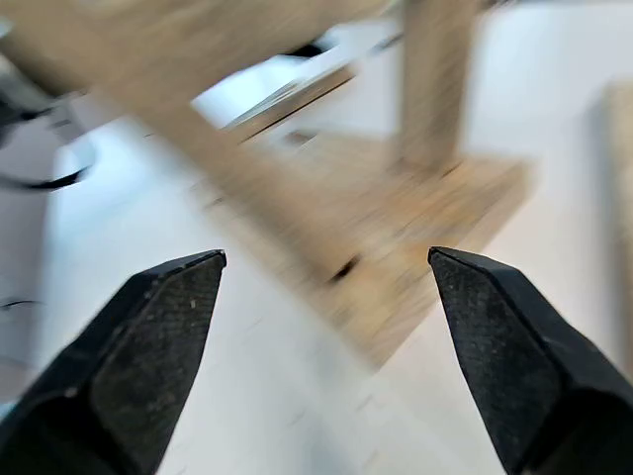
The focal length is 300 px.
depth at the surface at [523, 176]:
0.175 metres
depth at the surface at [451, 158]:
0.196 metres
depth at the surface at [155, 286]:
0.064 metres
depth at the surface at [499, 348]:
0.064 metres
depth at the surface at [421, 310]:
0.142 metres
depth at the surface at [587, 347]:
0.053 metres
